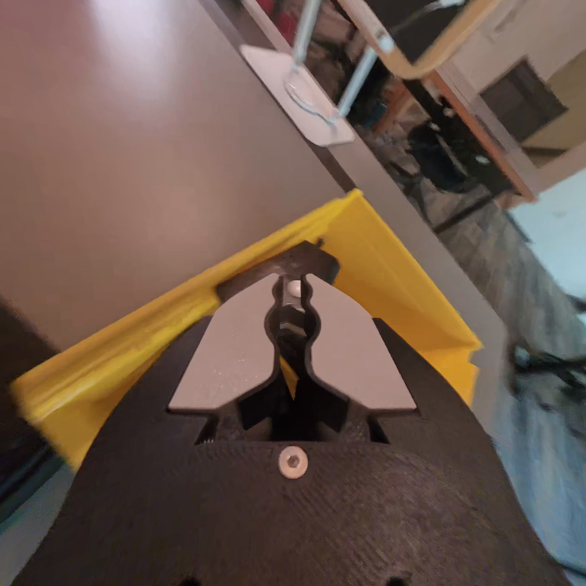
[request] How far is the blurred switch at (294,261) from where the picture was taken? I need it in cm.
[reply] 18.8
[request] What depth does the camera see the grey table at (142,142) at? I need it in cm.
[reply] 27.4
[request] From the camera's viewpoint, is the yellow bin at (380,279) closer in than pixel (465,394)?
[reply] no
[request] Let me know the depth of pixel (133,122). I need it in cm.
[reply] 27.8
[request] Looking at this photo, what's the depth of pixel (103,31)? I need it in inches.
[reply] 12.0
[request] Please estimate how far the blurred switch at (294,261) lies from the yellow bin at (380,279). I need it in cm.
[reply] 14.1
